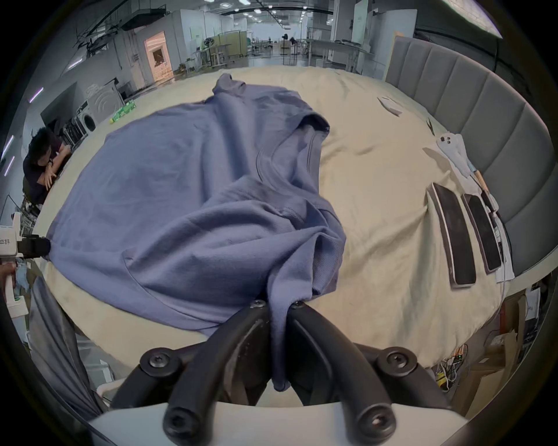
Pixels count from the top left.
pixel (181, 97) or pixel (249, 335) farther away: pixel (181, 97)
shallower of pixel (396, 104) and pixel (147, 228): pixel (147, 228)
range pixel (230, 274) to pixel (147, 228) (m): 0.130
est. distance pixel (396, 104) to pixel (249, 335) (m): 0.665
